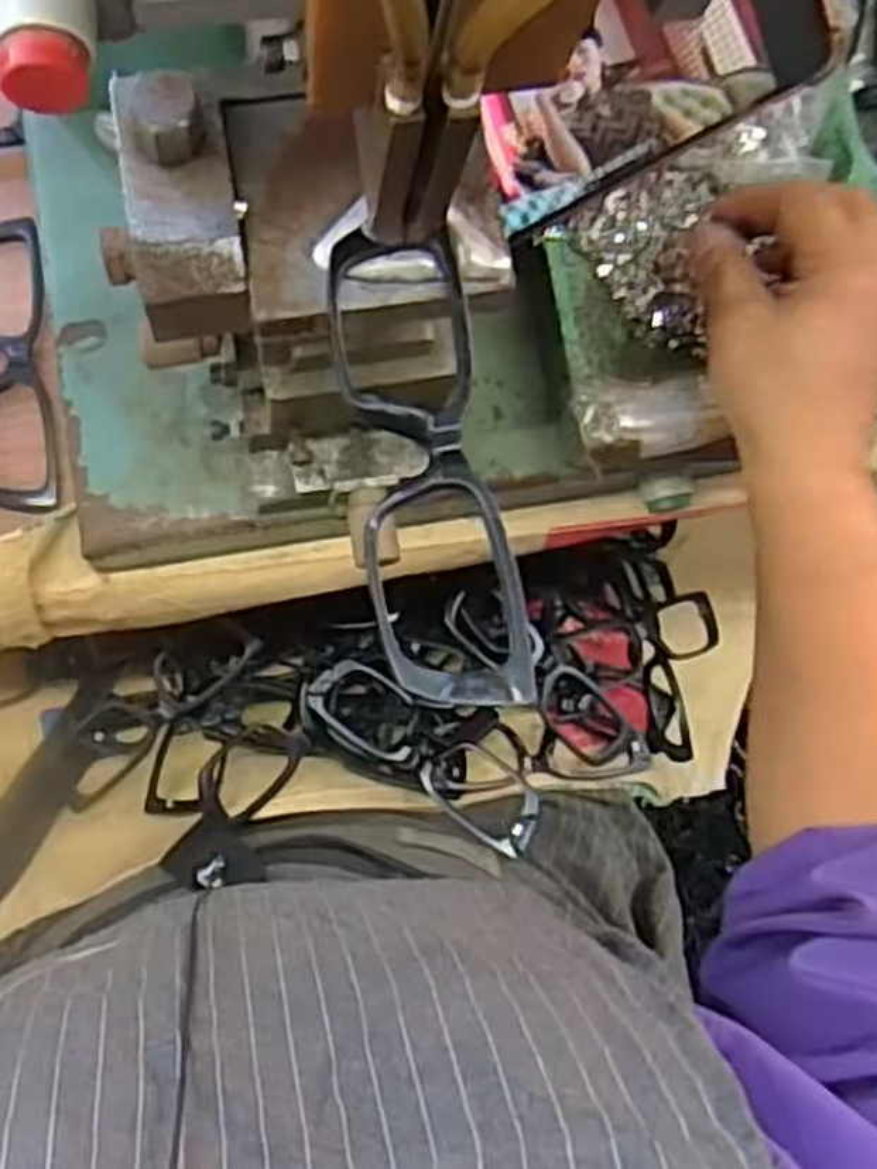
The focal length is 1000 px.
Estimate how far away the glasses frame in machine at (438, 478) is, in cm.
26.8
